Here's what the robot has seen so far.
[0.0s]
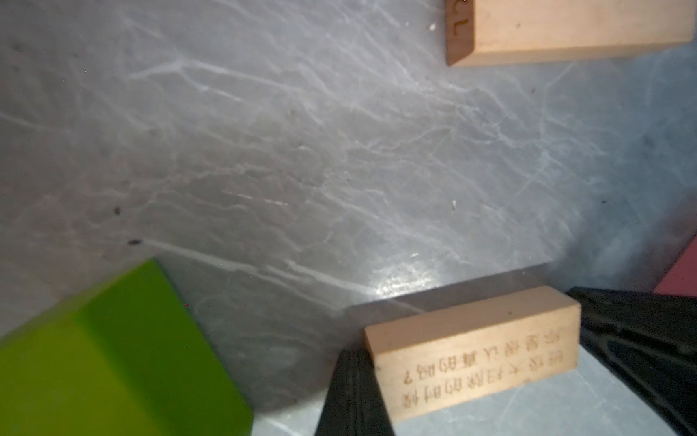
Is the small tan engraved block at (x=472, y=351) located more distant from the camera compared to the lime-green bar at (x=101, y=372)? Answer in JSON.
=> {"estimate": true}
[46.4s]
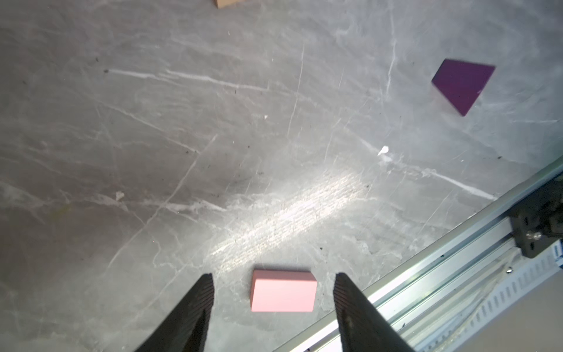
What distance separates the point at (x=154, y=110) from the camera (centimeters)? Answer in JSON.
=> {"estimate_cm": 16.1}
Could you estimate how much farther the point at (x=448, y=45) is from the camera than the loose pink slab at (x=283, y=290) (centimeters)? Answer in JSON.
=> {"estimate_cm": 2.8}
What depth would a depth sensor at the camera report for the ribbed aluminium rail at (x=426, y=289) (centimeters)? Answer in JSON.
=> {"estimate_cm": 23.6}
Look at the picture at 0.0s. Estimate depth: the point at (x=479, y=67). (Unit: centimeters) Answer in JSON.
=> {"estimate_cm": 8.5}
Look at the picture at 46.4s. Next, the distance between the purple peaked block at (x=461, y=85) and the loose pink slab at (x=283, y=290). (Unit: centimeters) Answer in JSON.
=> {"estimate_cm": 25.6}
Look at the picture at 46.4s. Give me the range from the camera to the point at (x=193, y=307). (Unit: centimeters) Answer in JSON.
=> {"estimate_cm": 7.4}
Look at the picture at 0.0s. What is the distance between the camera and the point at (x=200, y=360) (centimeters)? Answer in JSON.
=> {"estimate_cm": 8.1}
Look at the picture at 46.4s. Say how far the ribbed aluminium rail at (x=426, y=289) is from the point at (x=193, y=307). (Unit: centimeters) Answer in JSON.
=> {"estimate_cm": 28.1}
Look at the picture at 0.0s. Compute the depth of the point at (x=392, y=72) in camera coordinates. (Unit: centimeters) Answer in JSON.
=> {"estimate_cm": 8.2}
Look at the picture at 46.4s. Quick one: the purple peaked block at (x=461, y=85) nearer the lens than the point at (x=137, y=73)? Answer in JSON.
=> {"estimate": false}
